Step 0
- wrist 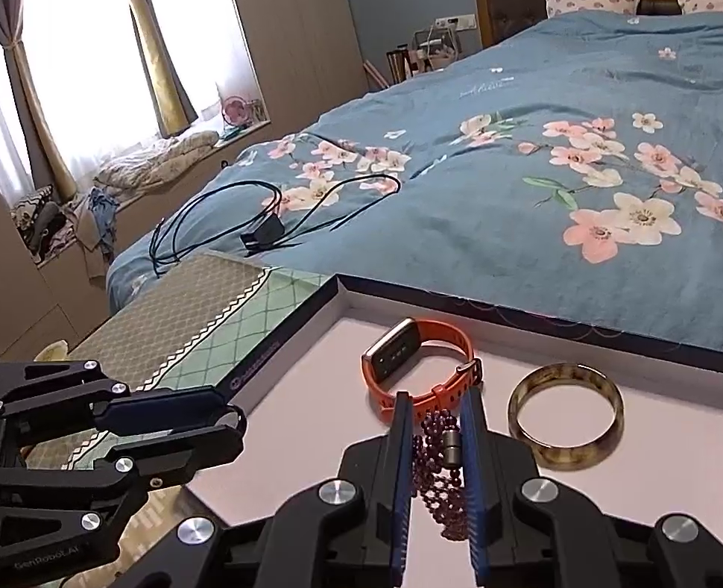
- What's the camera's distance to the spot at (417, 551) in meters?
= 0.188
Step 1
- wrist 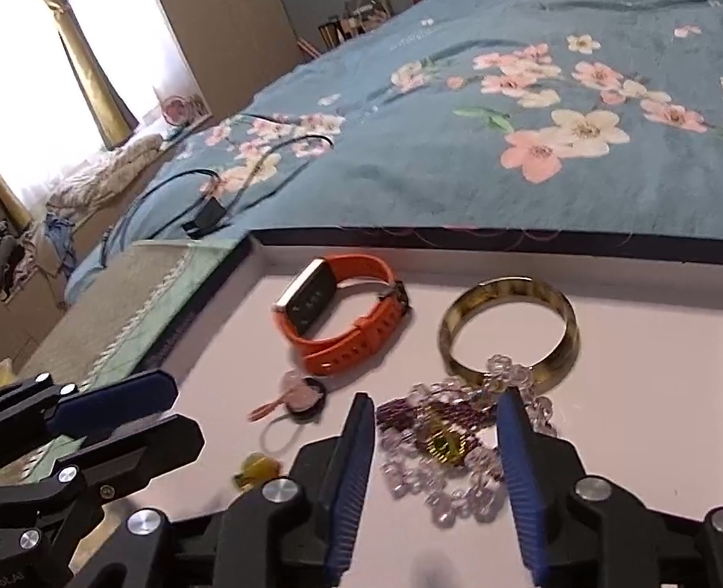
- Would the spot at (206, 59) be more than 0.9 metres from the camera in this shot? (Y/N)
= Y
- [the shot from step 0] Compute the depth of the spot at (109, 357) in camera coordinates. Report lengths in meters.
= 0.402
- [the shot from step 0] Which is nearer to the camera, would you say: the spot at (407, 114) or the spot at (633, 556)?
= spot at (633, 556)
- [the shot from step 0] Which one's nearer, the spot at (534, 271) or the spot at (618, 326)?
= spot at (618, 326)
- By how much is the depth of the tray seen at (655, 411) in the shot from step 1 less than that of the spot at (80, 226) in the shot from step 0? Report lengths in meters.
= 1.636
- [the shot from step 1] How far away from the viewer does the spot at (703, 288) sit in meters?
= 0.160
